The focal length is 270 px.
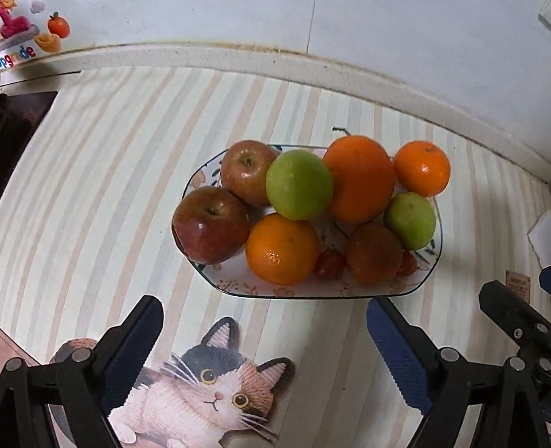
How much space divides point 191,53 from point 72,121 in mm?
220

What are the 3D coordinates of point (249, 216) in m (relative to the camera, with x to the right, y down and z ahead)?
(-0.023, -0.007, 0.241)

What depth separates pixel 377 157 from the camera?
22.4 cm

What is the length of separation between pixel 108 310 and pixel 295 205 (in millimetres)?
224

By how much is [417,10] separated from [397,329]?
1.088 ft

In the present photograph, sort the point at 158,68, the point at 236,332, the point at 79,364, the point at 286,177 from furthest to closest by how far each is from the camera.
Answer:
the point at 158,68, the point at 236,332, the point at 286,177, the point at 79,364

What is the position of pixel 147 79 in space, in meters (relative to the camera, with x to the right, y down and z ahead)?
(-0.202, -0.230, 0.354)

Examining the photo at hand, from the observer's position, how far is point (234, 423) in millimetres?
212

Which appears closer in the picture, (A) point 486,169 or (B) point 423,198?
(B) point 423,198

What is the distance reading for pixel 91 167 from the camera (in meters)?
0.297

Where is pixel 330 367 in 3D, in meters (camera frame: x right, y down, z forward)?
(0.056, 0.141, 0.238)

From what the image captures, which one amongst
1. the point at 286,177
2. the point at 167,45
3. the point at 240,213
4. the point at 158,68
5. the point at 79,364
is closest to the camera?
the point at 79,364

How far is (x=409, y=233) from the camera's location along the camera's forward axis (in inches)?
9.12

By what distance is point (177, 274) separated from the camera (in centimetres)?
26.1

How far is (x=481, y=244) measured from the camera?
29.1cm

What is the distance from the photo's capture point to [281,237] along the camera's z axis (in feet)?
0.718

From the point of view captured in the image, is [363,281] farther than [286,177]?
Yes

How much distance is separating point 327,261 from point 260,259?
0.064m

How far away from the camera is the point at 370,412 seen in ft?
0.724

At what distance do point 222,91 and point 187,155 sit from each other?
0.115m

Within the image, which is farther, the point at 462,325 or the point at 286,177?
the point at 462,325

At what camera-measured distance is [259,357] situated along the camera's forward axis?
23.9 cm

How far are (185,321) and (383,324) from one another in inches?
8.05
